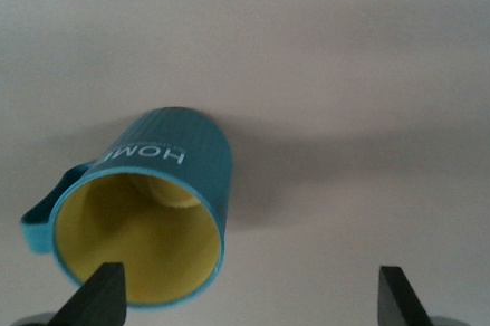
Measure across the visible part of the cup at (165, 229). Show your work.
Real size ≈ 8.3 cm
Edge pixels: (97, 161), (213, 277)
Apparent size = sqrt((213 - 97)^2 + (277 - 161)^2) = 164 px
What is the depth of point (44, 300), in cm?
32.7
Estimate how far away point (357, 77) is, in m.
0.277
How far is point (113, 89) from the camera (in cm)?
27.3
